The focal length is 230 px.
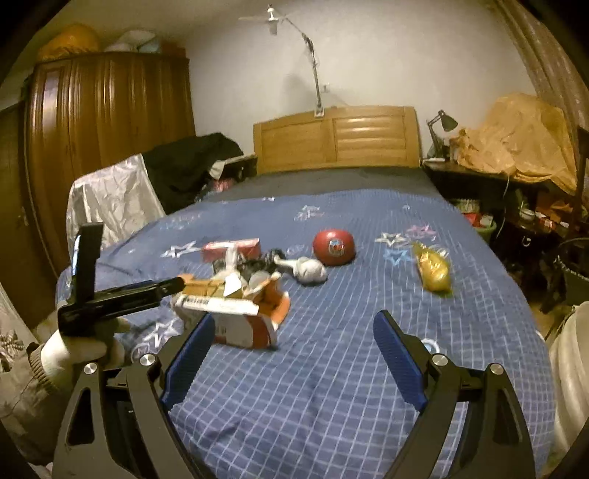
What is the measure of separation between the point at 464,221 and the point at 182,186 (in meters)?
2.067

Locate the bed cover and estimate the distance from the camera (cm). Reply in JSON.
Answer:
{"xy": [331, 368], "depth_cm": 22.2}

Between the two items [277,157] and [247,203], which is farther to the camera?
[277,157]

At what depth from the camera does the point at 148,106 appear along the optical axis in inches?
71.44

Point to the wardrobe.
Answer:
(110,122)

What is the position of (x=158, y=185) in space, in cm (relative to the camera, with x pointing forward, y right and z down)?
(168.6, -119.8, -56.4)

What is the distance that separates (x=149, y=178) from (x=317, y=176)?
1.465 meters

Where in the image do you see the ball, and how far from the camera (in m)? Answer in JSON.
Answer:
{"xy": [334, 247], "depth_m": 0.432}

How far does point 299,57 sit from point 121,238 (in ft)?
7.655

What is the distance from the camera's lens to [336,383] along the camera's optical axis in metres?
0.203

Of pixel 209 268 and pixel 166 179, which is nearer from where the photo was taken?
pixel 209 268

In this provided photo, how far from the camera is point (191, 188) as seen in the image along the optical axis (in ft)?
6.225

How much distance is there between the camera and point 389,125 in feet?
5.500

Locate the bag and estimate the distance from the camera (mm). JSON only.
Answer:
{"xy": [433, 271], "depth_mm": 302}

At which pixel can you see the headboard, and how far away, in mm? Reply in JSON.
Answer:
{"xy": [337, 138], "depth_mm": 1916}

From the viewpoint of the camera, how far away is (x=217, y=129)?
2.458 metres

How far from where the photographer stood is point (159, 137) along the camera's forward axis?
205.4 centimetres

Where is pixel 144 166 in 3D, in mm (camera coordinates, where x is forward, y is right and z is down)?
(1633, -1363, -753)

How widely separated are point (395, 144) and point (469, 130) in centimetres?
71.7

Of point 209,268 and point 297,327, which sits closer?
point 297,327

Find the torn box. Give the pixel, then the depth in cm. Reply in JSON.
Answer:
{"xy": [235, 313], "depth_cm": 24.4}

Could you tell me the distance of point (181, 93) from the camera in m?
2.229

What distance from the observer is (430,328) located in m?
0.236
